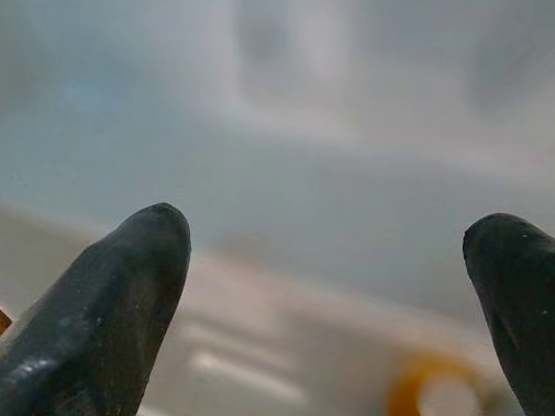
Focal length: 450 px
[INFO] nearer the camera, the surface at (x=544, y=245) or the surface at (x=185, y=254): surface at (x=544, y=245)
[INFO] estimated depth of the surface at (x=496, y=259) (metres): 0.086
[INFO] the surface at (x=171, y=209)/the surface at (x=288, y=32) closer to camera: surface at (x=171, y=209)
